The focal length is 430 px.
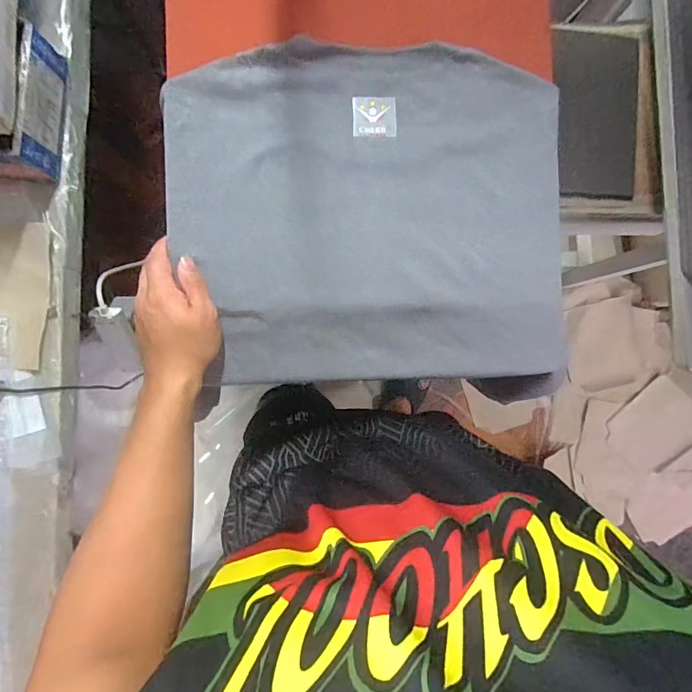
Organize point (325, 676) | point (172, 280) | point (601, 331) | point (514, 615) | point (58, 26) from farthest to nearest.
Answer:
point (601, 331), point (58, 26), point (172, 280), point (514, 615), point (325, 676)

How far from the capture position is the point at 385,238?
0.436 m

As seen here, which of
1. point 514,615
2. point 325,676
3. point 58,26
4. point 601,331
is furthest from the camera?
point 601,331

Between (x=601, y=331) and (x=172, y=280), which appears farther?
(x=601, y=331)

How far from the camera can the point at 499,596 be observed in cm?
20.3

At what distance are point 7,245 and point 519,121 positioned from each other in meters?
0.630

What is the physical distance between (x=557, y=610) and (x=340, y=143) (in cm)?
41.4

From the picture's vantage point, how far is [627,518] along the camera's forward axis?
140.3 cm

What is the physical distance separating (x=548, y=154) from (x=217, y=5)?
0.373 m

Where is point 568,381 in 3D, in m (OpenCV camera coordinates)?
(0.706, 0.109, 1.349)

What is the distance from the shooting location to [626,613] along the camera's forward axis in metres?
0.188

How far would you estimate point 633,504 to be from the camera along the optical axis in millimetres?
1420

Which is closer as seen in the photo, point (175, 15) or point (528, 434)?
point (175, 15)

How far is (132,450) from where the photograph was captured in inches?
14.34

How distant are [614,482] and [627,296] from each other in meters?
0.612

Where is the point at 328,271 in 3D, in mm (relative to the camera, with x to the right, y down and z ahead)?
(-17, -76, 437)

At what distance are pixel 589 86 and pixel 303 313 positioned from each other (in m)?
0.946

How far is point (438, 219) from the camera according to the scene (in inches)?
17.26

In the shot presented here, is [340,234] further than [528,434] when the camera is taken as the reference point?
No

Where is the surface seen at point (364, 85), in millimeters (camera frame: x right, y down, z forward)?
(20, -266, 430)

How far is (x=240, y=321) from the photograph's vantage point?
43.7cm

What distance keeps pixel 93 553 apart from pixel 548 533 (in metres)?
0.310

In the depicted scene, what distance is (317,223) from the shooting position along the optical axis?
43.4 centimetres
